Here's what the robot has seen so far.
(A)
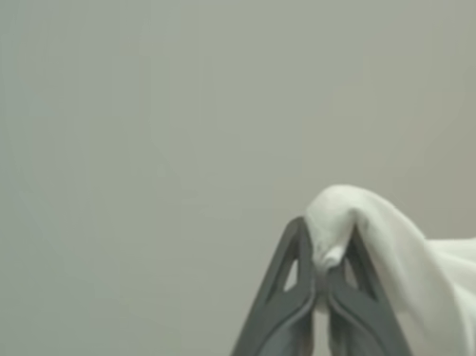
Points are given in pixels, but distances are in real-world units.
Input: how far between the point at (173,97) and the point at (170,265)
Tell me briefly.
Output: I get 4.6 in.
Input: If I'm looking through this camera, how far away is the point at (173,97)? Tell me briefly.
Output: It's 12.3 in away.
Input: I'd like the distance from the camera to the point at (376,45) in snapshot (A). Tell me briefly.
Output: I'd say 11.4 in.
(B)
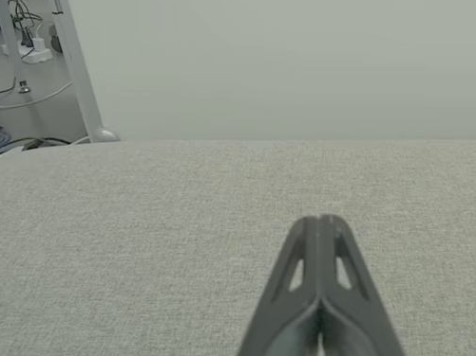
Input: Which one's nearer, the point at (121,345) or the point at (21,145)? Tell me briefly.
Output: It's the point at (121,345).
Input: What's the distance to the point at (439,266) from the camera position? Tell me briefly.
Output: Estimated at 11.1 in.
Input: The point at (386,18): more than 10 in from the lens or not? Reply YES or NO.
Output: YES.
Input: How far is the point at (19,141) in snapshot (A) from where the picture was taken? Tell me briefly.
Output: 13.0 in, roughly.
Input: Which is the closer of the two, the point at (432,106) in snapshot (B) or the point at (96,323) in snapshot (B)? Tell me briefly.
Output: Pretty sure it's the point at (96,323) in snapshot (B).
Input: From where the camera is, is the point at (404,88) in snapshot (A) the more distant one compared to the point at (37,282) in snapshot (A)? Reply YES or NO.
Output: NO.
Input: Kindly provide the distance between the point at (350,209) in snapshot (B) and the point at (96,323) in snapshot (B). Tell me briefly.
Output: Looks like 7.4 in.
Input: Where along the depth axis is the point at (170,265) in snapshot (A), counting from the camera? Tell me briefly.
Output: Its depth is about 13.1 in.
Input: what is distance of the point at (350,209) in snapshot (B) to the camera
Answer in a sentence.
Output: The camera is 13.5 in from the point at (350,209) in snapshot (B).
